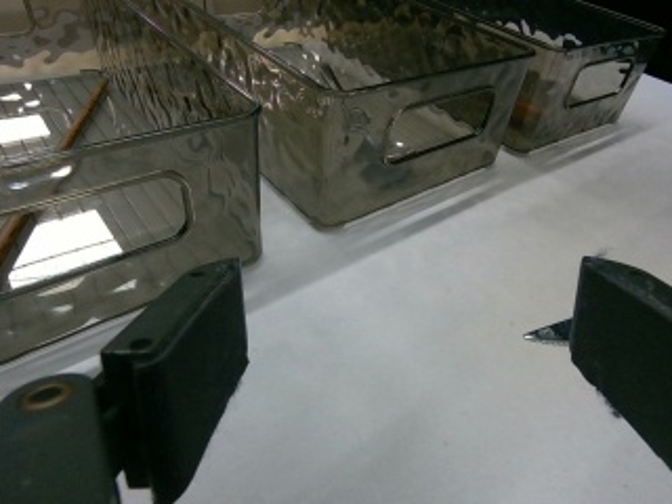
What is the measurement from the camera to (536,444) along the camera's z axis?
15.9 centimetres

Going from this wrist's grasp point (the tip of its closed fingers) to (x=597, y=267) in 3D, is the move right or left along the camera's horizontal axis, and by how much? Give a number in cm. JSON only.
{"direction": "right", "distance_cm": 3.2}

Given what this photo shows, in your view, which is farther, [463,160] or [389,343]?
[463,160]

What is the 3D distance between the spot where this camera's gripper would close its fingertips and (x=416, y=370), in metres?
0.079

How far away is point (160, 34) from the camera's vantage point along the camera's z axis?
0.780ft

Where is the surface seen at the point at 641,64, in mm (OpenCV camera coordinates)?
(243, -150, 341)

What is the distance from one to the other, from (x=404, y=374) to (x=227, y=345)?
4.19 inches

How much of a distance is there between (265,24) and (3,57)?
20.8 centimetres

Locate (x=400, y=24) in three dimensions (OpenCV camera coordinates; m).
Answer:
(0.050, -0.176, 0.348)

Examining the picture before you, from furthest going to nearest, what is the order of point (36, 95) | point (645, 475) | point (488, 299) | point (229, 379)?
point (36, 95) → point (488, 299) → point (645, 475) → point (229, 379)

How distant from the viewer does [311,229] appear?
24.3 centimetres

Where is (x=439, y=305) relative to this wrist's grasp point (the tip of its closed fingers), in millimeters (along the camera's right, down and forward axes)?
(29, 17, 95)

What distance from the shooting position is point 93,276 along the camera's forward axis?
17.0 cm

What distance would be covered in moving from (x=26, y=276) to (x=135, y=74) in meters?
0.151

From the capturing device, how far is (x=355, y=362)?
0.182 meters

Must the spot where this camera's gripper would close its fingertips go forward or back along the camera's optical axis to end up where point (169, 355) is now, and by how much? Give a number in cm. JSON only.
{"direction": "back", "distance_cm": 4.5}

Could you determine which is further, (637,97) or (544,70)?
(637,97)

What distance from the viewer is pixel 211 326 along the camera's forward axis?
0.081m

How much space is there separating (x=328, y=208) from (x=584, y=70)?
0.215 metres

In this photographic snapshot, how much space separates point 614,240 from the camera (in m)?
0.255

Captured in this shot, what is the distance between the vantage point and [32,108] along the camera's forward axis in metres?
0.320

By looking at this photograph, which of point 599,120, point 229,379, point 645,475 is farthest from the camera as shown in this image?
point 599,120

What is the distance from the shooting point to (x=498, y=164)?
31.0 cm

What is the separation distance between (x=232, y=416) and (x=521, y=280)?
15.0cm

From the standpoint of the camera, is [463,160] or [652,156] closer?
[463,160]

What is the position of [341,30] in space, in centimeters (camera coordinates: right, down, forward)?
(0.5, -20.0, 41.1)
